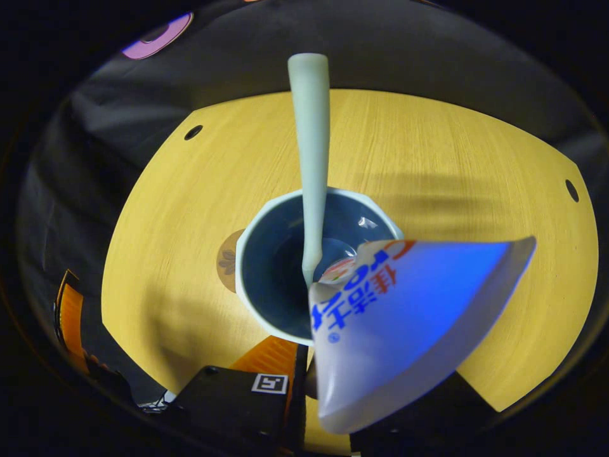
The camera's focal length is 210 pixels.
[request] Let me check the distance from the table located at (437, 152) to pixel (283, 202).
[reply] 0.249 m
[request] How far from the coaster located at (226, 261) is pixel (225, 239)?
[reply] 0.032 m
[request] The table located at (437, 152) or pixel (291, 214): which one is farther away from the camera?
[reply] the table located at (437, 152)
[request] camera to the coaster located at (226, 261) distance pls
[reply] 0.228 m
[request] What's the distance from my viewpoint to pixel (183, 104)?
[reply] 0.391 m
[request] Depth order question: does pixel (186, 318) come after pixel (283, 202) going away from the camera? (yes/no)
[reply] yes
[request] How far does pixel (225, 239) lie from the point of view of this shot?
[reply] 0.241 m
